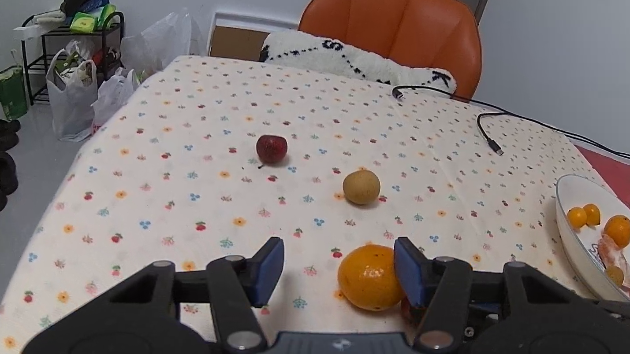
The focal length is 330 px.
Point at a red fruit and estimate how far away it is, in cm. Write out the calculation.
Location: (271, 147)
Endpoints: (256, 149), (287, 149)
Size in pixels = 287 - 256 = 31 px
Physical size ≈ 2.4 cm
Depth = focal length × physical size / size in pixels = 330 × 2.4 / 31 = 25.5 cm
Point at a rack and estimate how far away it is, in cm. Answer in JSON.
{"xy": [109, 26], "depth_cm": 117.2}
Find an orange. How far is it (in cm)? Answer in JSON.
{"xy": [367, 278], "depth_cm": 16.1}
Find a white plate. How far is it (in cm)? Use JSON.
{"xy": [575, 191], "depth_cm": 31.2}
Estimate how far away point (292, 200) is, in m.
0.232
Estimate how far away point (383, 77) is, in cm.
74.4
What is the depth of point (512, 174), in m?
0.356
